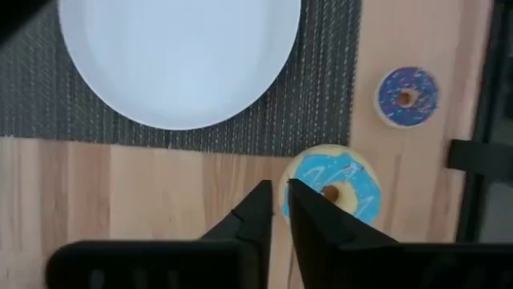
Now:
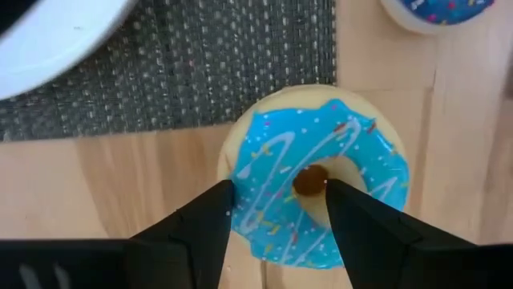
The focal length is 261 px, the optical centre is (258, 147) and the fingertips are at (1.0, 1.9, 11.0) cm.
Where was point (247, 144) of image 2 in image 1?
[300, 169]
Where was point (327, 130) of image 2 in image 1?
[340, 167]
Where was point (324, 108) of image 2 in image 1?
[339, 156]
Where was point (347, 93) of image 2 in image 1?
[352, 151]
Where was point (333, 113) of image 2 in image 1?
[344, 159]
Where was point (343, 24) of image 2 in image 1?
[355, 116]
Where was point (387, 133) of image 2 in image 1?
[370, 173]
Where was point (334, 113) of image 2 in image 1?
[344, 159]
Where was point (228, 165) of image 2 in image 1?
[289, 178]
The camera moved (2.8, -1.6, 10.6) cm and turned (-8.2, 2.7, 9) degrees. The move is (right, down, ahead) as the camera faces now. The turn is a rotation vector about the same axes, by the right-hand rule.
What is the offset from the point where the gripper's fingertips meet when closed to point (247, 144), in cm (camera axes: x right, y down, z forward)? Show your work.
Same point in image 1: (300, 169)
Lens distortion: small
Without the rotation = (300, 169) rotated by (8.2, -2.7, -9) degrees = (287, 126)
Parallax in x = 287 - 247 = 40 px
Pixels from centre = 287 - 258 = 29 px
Depth = (focal length * move right - pixels from centre * move ahead) / parallax = (261 * 2.8 - 29 * 10.6) / 40 = (730.8 - 307.4) / 40 = 423.4 / 40 = 10.6 cm
Right of the camera = (x - centre x) * depth / focal length = (247 - 258) * 10.6 / 261 = -0.4 cm
Down from the camera = (y - centre y) * depth / focal length = (144 - 147) * 10.6 / 261 = -0.1 cm
From the fingertips = (right, down, depth) - fingertips = (-0.4, -0.1, 10.6) - (1.0, 1.9, 11.0) = (-1.4, -2.0, -0.4) cm
If I closed now, would that point be between the fingertips? no
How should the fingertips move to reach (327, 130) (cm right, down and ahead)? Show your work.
Same point in image 1: (340, 167)
Lens distortion: small
Without the rotation = (340, 167) rotated by (8.2, -2.7, -9) degrees = (326, 118)
Parallax in y = 118 - 130 = -12 px
Pixels from centre = 118 - 147 = -29 px
Depth = (focal length * move down - pixels from centre * move ahead) / parallax = (261 * (-1.6) - (-29) * 10.6) / (-12) = (-417.6 - (-307.4)) / (-12) = -110.2 / (-12) = 9.2 cm
Right of the camera = (x - centre x) * depth / focal length = (327 - 258) * 9.2 / 261 = 2.4 cm
Down from the camera = (y - centre y) * depth / focal length = (130 - 147) * 9.2 / 261 = -0.6 cm
From the fingertips = (right, down, depth) - fingertips = (2.4, -0.6, 9.2) - (1.0, 1.9, 11.0) = (1.4, -2.5, -1.8) cm
If I closed now, would that point be between the fingertips? no
